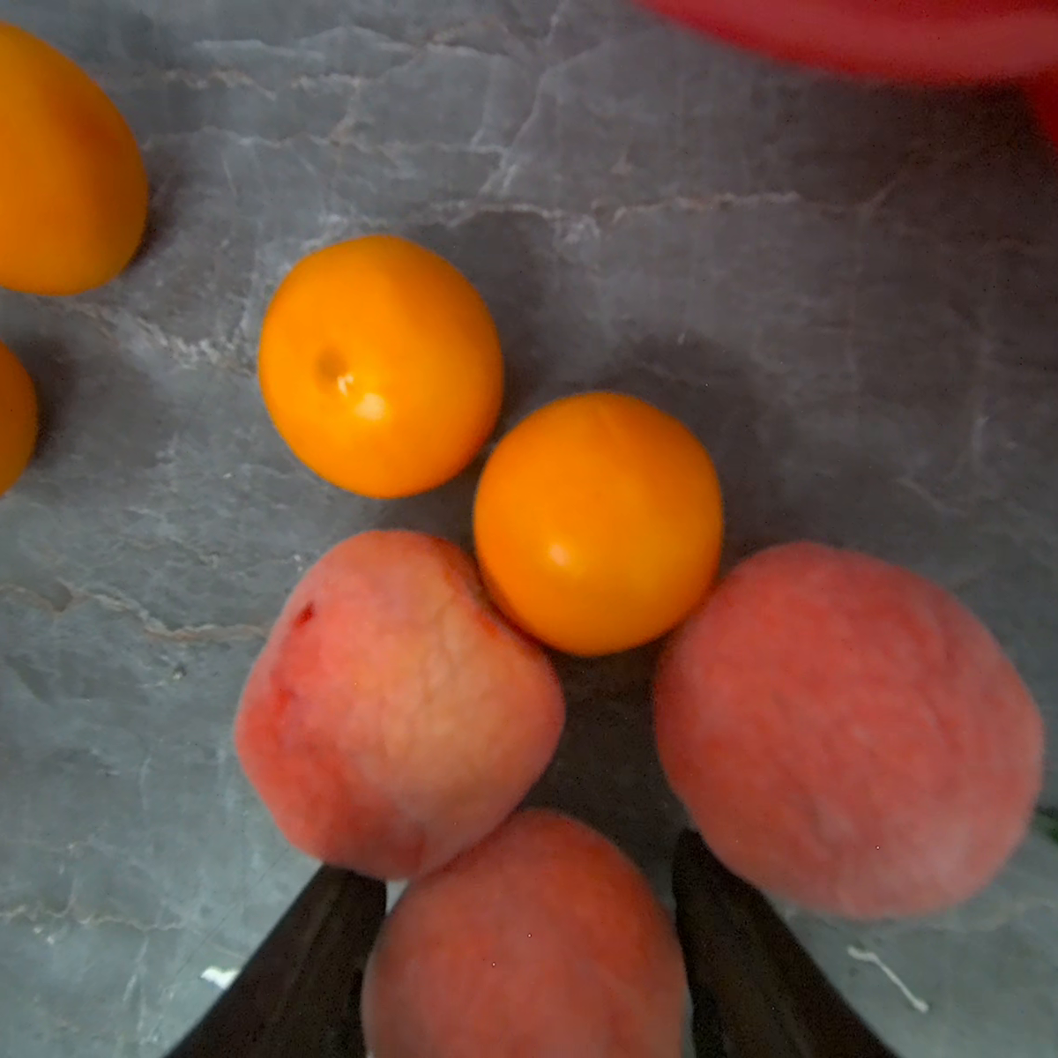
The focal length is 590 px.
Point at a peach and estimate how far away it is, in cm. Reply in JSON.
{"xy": [847, 714], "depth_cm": 6.2}
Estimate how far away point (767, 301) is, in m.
0.091
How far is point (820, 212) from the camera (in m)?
0.090
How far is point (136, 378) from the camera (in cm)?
10.5
